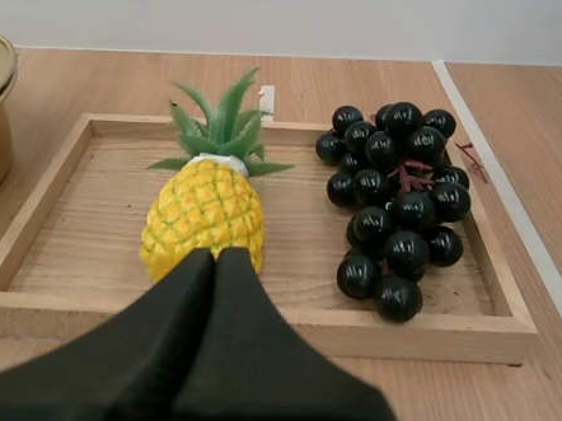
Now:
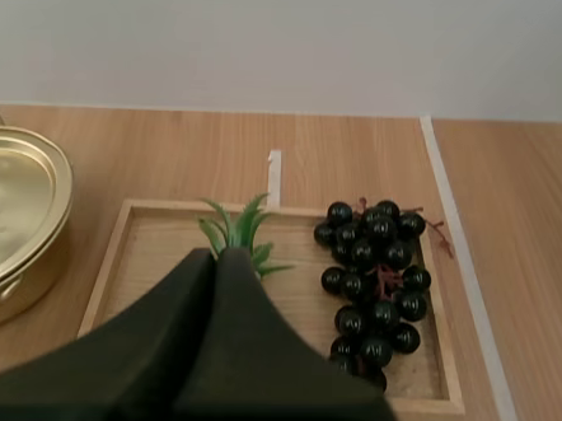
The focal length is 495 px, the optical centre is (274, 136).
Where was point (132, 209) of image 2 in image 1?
[91, 123]
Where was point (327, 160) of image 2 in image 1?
[328, 95]
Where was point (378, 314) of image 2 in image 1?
[406, 207]
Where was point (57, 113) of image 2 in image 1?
[17, 54]
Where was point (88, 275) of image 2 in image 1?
[28, 196]
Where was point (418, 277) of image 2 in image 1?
[454, 178]
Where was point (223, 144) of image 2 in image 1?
[206, 80]
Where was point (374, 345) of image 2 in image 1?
[404, 241]
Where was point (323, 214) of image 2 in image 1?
[326, 127]
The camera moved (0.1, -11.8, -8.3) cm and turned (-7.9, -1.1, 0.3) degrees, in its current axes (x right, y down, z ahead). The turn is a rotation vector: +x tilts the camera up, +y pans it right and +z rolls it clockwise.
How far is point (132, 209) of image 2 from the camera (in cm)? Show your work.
In image 1: (91, 123)
Lens distortion: small
Corrected for the turn = (91, 123) rotated by (7.9, 1.1, -0.3) degrees = (99, 55)
Disparity in y = 55 - 209 = -154 px
Pixels from centre = 55 - 136 = -81 px
Depth = (focal length · move down - pixels from centre · move ahead) / disparity = (495 · (-11.8) - (-81) · (-8.3)) / (-154) = (-5841 - 672.3) / (-154) = -6513.3 / (-154) = 42.3 cm
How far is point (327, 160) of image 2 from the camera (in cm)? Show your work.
In image 1: (328, 95)
Lens distortion: small
Corrected for the turn = (328, 95) rotated by (7.9, 1.1, -0.3) degrees = (339, 25)
Disparity in y = 25 - 160 = -135 px
Pixels from centre = 25 - 136 = -111 px
Depth = (focal length · move down - pixels from centre · move ahead) / disparity = (495 · (-11.8) - (-111) · (-8.3)) / (-135) = (-5841 - 921.3) / (-135) = -6762.3 / (-135) = 50.1 cm
